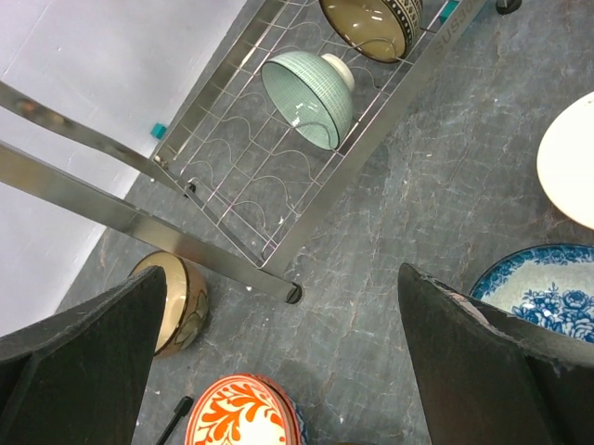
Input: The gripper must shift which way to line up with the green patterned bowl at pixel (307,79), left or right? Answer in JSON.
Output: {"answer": "right"}
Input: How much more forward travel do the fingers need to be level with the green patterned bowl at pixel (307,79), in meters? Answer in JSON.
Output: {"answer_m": 0.245}
